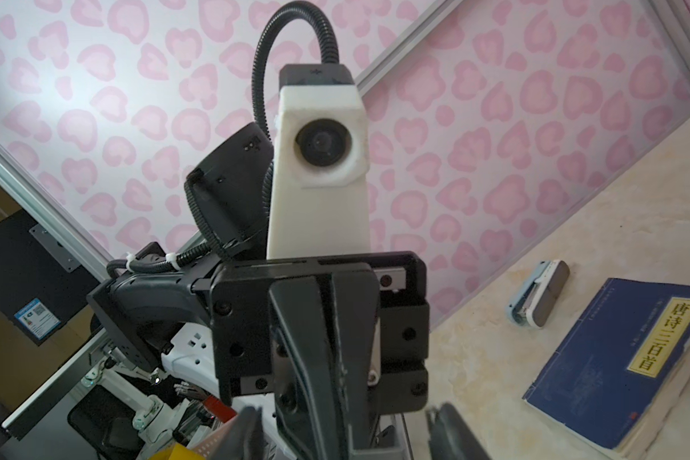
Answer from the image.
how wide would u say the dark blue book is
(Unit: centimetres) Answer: ~11.3 centimetres
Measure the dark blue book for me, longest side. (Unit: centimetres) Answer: ~18.3 centimetres
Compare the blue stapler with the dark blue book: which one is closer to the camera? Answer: The dark blue book
